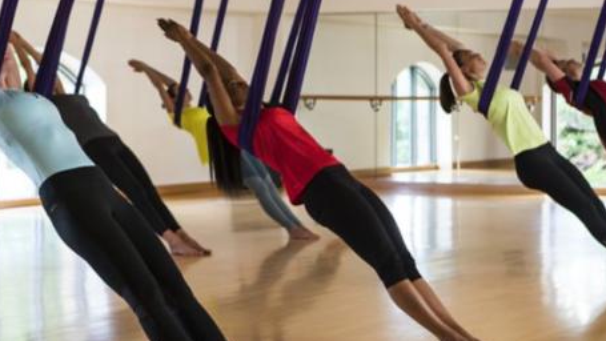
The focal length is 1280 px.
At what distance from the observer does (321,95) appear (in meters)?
14.0

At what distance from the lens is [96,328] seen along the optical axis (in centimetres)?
550

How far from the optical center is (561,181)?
6669mm

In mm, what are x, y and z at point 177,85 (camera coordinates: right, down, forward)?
(-848, -573, 8667)

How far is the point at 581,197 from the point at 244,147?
255 cm

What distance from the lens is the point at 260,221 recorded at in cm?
1037

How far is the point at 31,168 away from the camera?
3.92 m

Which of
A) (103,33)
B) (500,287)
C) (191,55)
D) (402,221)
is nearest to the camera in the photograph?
(191,55)

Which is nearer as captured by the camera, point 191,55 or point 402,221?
point 191,55

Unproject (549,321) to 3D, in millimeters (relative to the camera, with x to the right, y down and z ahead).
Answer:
(1065, 654, 5647)

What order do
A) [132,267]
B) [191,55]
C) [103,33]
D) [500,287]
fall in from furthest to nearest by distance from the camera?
[103,33], [500,287], [191,55], [132,267]

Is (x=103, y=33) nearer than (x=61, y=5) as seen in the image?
No

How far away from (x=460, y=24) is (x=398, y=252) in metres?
9.05

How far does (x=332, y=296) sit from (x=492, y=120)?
1.23 m

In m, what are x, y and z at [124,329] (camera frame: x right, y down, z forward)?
(-0.76, 0.68, 5.46)

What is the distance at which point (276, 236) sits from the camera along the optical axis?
30.4ft

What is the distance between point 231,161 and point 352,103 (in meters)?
9.08

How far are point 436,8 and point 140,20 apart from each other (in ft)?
10.0

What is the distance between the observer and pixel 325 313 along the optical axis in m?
5.90

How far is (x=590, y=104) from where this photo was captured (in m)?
7.56

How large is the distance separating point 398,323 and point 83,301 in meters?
1.61

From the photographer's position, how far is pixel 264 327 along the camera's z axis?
18.2 ft
